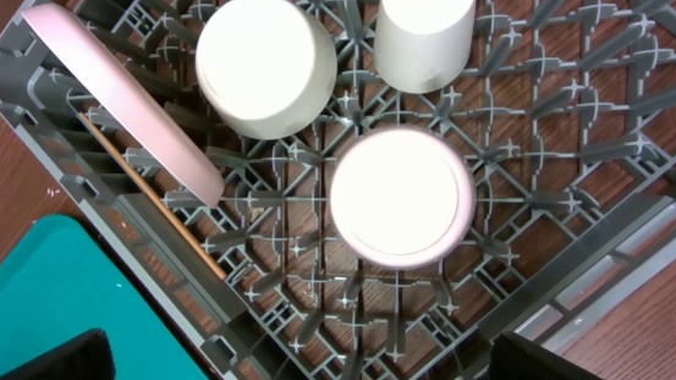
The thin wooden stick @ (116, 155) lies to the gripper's left.
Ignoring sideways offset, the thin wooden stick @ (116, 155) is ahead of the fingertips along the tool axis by thirty-three centimetres.
